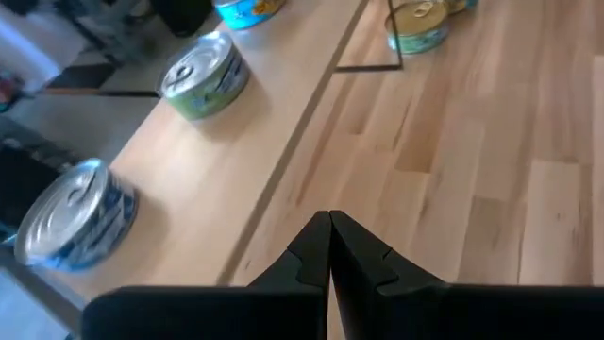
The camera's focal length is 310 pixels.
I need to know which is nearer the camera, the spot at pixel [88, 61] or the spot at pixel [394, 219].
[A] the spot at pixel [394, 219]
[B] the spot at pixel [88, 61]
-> A
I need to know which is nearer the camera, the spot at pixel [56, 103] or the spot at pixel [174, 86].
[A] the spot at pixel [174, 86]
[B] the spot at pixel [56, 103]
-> A
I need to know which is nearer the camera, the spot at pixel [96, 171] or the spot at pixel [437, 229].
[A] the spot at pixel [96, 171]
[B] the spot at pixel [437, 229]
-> A
